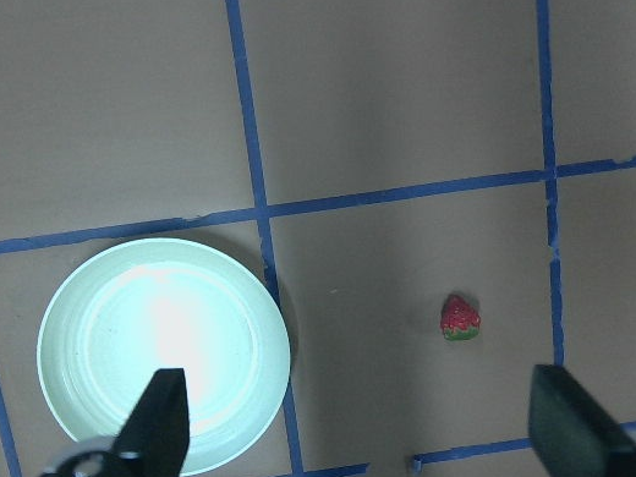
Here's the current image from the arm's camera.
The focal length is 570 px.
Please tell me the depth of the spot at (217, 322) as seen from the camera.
About 46.9cm from the camera.

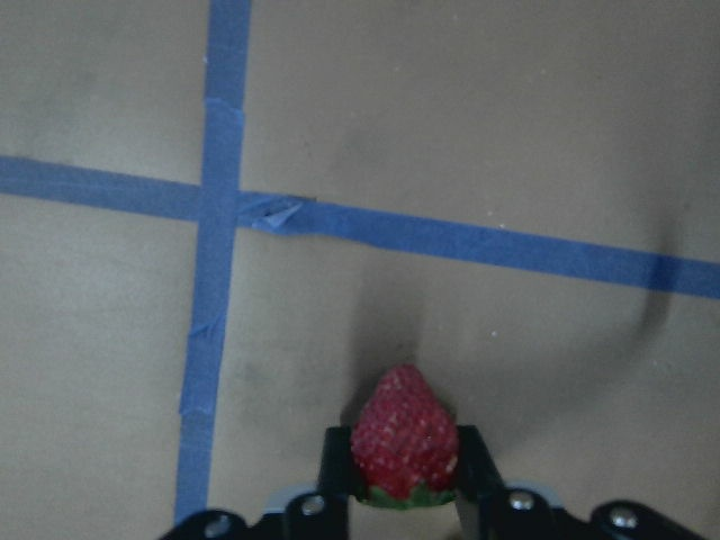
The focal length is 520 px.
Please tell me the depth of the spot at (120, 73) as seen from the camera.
About 13.0cm from the camera.

